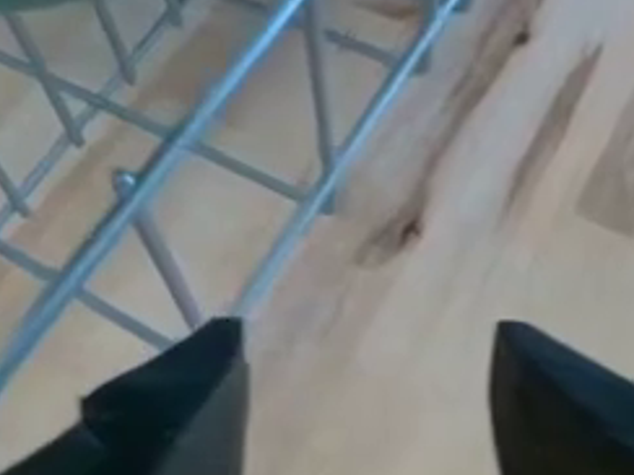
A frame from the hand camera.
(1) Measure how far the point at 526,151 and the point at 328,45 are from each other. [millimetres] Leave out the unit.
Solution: 98
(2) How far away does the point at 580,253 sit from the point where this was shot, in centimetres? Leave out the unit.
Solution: 31
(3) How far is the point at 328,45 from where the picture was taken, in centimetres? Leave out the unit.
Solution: 37
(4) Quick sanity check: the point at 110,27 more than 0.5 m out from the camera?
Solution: no
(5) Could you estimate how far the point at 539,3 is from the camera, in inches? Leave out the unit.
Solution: 15
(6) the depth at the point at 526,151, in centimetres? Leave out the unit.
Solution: 34
